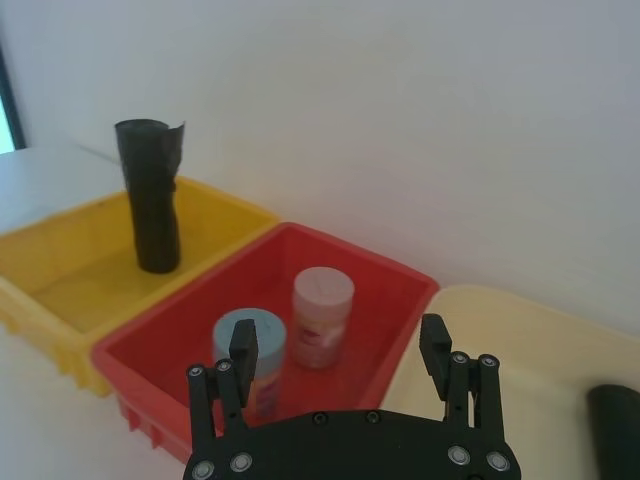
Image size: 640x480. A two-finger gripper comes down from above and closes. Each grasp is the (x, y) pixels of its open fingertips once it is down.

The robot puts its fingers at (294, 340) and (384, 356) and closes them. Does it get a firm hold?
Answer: No

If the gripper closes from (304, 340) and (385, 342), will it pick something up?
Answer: No

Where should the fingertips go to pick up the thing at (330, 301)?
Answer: [[279, 304], [360, 318]]

